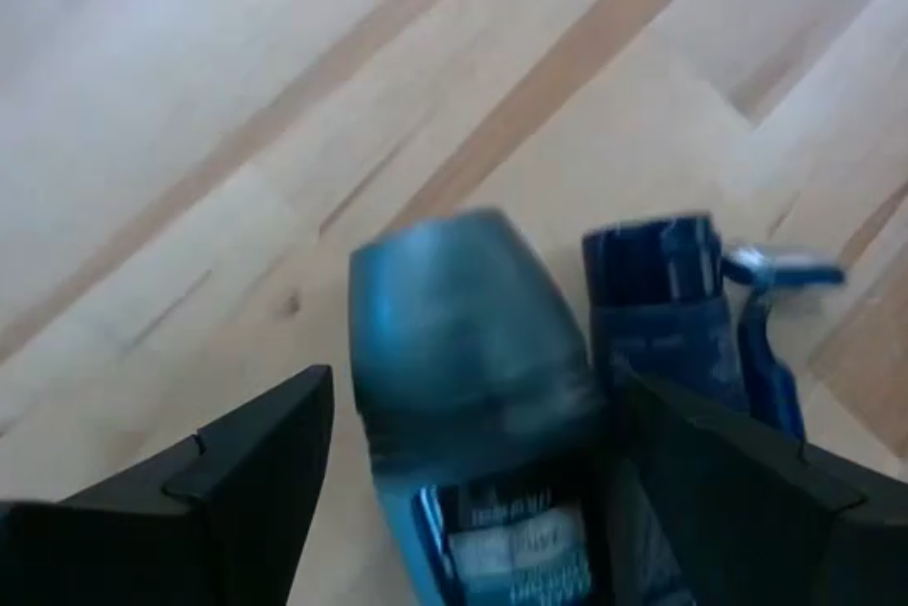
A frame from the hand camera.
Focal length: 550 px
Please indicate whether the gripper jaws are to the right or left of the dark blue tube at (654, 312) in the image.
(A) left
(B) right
A
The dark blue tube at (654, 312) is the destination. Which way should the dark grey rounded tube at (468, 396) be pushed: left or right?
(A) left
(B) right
B
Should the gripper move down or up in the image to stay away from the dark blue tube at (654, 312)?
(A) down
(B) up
A
